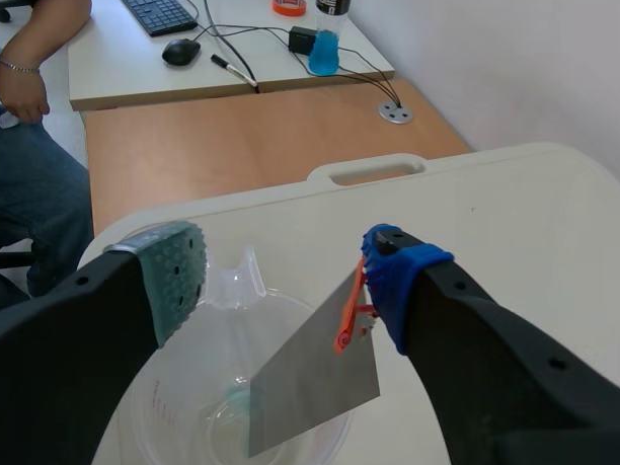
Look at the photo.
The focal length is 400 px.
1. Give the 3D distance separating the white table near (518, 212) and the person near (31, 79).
approx. 0.881 metres
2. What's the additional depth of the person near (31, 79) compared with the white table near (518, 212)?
approx. 0.392 metres
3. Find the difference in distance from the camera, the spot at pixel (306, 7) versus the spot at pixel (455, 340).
approx. 0.969 metres
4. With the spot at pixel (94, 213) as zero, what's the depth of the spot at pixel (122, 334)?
approx. -0.501 metres
